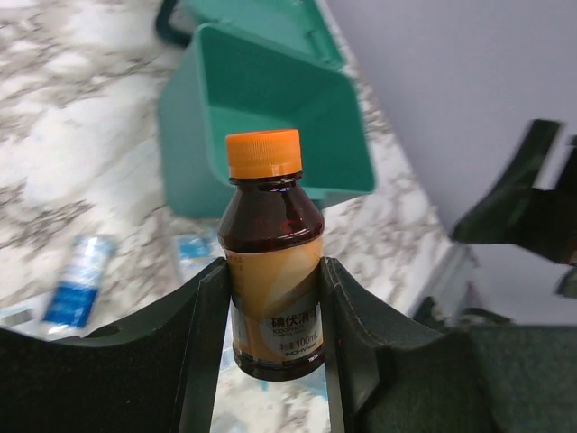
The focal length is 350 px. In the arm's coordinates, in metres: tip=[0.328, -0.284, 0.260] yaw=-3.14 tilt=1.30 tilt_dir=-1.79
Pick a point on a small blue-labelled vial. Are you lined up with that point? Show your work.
Small blue-labelled vial: at (70, 306)
Where the gripper would land if it went straight down: (274, 265)
Error right in the picture: about -0.047 m
Error up in the picture: about -0.001 m
Picture right, in the arm's axes = (cos(yaw), sin(yaw)) = (cos(-3.14), sin(-3.14)) = (-1.000, -0.002)
Picture up, in the arm's axes = (-sin(yaw), cos(yaw)) = (0.002, -1.000)
Move = error right * picture right + error up * picture up = -0.047 * (-1.000, -0.002) + (-0.001) * (0.002, -1.000) = (0.047, 0.001) m
New position = tip + move = (0.328, -0.284) + (0.047, 0.001) = (0.375, -0.283) m
Length of the move = sqrt(0.047^2 + 0.001^2) = 0.047 m
Lined up (within 0.02 m)? 0.047 >= 0.02, so no
